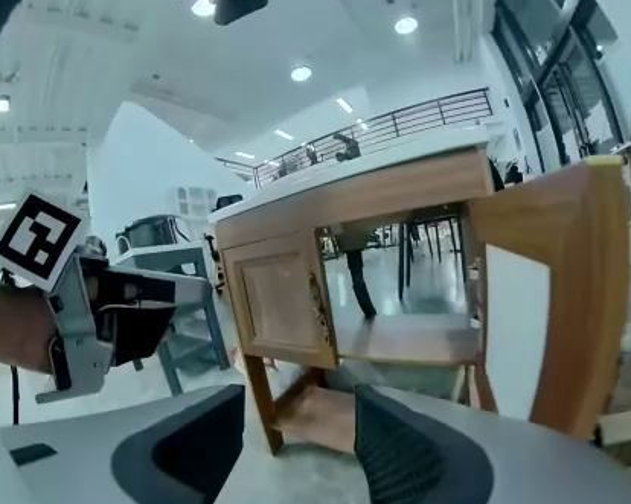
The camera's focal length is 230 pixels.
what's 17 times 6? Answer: 102
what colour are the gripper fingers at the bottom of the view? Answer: The gripper fingers are black.
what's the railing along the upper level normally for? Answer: It stops people from falling off the raised level.
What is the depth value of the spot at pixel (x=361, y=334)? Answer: The range from the camera to the spot at pixel (x=361, y=334) is 0.53 m.
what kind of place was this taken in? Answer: It's a bright indoor space with a high white ceiling and large windows on one side.
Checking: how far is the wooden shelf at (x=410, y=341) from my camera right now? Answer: Seen from the camera, the wooden shelf at (x=410, y=341) lies at a depth of 0.45 m.
